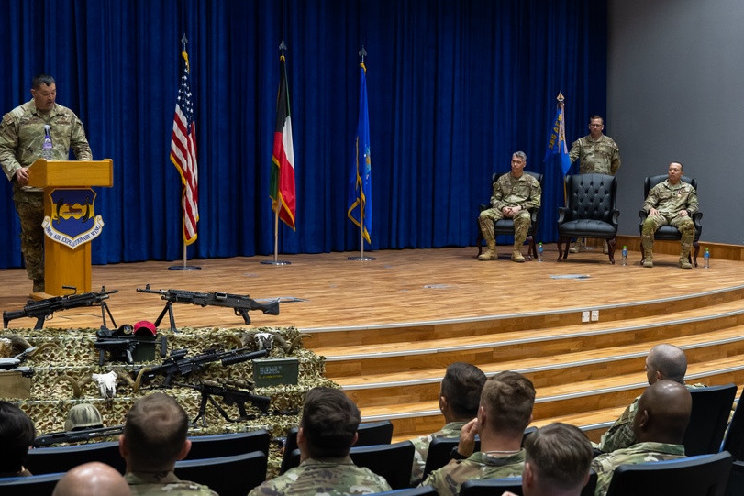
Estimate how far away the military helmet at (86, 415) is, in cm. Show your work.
Opposite edges: (65, 420), (102, 420)
Actual size: about 16.8 cm
Size in the image = 102 - 65 = 37 px
Focal length: about 940 px
Depth = focal length * actual size / size in the image = 940 * 16.8 / 37 = 426.8 cm
